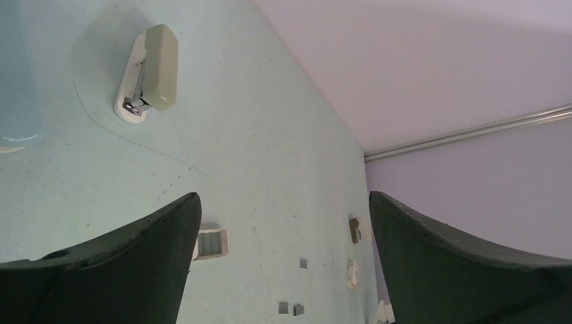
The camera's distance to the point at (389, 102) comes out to 82.4 centimeters.
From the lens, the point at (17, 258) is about 19.5 centimeters away.
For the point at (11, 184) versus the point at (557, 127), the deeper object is the point at (557, 127).
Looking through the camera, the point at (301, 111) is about 65.7 centimeters away.
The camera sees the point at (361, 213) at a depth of 89.2 centimeters.
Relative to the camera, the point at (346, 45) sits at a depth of 65.3 centimeters.
